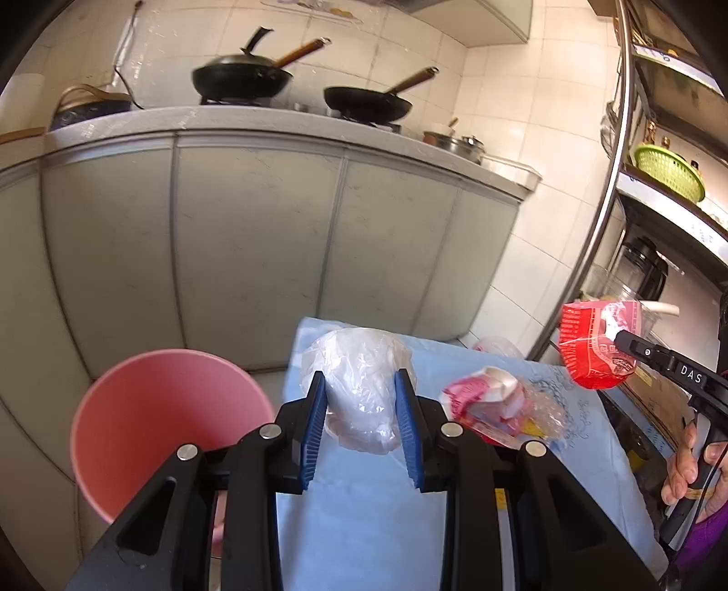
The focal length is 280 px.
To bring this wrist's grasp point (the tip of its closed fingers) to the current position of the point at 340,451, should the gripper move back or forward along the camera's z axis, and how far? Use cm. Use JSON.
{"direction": "forward", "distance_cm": 11.1}

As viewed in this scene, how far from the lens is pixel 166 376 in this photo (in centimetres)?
27.6

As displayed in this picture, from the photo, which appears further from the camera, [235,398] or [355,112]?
[355,112]

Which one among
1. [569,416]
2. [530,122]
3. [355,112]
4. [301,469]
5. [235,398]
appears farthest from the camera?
[530,122]

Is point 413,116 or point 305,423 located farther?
point 413,116

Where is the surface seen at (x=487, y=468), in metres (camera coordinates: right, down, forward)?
(0.034, 0.042, 0.061)

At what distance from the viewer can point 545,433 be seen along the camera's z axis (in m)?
0.27

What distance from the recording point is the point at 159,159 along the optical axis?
0.41m

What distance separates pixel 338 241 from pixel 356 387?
650 mm

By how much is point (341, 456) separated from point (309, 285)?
0.58 metres

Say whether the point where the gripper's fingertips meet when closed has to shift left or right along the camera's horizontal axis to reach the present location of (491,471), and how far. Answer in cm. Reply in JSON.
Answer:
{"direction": "right", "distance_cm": 3.4}

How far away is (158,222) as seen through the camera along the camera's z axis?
484mm

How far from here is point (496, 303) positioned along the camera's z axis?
1.14m

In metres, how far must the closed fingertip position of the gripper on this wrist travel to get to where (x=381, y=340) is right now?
0.02

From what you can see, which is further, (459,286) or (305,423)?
(459,286)

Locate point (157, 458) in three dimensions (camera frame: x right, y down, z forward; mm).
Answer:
(-291, 213, 277)

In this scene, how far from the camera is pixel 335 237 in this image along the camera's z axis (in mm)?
720

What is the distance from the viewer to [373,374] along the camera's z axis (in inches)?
4.71

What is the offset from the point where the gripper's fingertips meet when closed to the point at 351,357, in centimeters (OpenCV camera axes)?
(-0.5, -1.3, -0.7)

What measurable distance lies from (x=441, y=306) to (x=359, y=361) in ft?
3.32

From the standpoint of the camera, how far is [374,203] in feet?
2.33

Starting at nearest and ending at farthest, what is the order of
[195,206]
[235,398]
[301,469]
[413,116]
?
1. [301,469]
2. [235,398]
3. [195,206]
4. [413,116]

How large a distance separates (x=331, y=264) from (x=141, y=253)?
50.3 centimetres

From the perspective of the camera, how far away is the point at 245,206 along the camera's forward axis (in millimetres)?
569

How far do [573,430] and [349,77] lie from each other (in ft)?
4.54

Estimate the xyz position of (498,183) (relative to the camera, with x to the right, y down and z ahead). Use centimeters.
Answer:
(48.3, -44.3, 83.8)

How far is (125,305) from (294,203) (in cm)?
51.5
